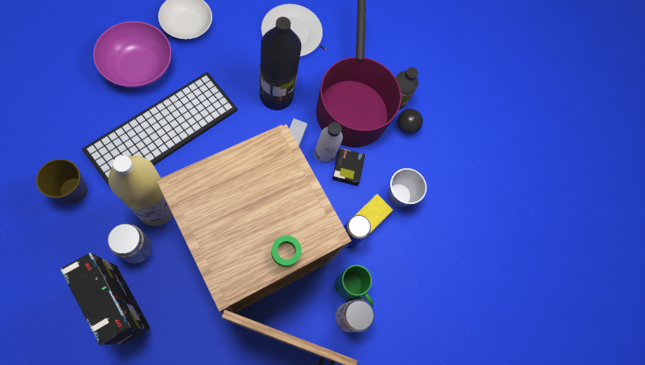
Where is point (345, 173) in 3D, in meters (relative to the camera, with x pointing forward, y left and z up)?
(1.201, -0.057, 0.022)

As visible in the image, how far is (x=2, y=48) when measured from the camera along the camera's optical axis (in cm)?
120.9

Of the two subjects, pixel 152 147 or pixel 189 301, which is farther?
pixel 152 147

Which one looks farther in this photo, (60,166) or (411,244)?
(411,244)

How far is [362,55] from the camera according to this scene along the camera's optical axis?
3.967 feet

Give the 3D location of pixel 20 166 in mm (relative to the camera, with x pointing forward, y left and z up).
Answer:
(1129, 704, 38)

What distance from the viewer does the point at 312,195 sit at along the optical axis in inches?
35.62

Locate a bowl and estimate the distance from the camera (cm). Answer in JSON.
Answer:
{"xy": [185, 17], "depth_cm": 129.9}

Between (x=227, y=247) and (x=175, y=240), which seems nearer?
(x=227, y=247)

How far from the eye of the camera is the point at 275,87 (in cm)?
114.1

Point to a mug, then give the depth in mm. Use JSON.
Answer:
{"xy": [354, 283], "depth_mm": 1148}

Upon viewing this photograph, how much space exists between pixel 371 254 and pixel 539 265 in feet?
1.429

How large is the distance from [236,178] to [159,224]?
335 mm

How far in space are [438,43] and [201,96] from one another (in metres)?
0.682

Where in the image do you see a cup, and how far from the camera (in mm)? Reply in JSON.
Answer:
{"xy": [61, 181], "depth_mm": 1118}

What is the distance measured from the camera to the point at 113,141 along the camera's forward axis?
1159mm

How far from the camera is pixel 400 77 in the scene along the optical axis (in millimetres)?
1204

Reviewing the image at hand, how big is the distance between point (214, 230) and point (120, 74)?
60.2 cm

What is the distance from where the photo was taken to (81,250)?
1.091 metres

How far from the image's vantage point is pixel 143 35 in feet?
4.083
